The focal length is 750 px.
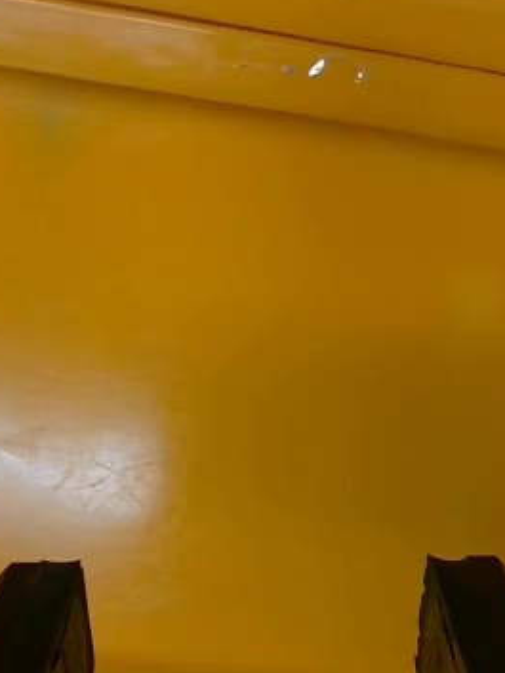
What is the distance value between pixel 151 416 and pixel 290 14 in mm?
154

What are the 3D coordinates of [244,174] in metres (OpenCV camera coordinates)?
(-0.002, -0.049, 0.221)

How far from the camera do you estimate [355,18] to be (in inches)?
5.60

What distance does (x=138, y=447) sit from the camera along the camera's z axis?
265 millimetres

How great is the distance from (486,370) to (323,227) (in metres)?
0.076

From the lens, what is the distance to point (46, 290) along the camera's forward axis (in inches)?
9.38

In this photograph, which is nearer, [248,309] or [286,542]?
[248,309]

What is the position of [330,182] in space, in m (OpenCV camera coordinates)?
(0.024, -0.047, 0.223)

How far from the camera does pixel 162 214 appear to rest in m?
0.227

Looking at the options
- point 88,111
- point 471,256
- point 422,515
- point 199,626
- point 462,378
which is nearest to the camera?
point 88,111

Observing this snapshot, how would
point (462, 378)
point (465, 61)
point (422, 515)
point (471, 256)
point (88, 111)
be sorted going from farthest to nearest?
1. point (422, 515)
2. point (462, 378)
3. point (471, 256)
4. point (88, 111)
5. point (465, 61)

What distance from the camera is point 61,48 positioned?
146 mm

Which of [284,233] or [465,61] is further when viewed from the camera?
[284,233]

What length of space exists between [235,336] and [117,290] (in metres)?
0.041

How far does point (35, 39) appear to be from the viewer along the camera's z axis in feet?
0.475

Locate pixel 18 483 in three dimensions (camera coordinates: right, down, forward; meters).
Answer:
(-0.082, 0.050, 0.272)

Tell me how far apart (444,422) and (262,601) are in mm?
100

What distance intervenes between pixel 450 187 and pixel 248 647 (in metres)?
0.194

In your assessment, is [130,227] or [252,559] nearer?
[130,227]

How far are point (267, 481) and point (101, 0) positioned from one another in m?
0.179

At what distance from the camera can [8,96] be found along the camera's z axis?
0.689 feet

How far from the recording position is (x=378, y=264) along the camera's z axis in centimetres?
23.5

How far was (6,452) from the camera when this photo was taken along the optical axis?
266 mm
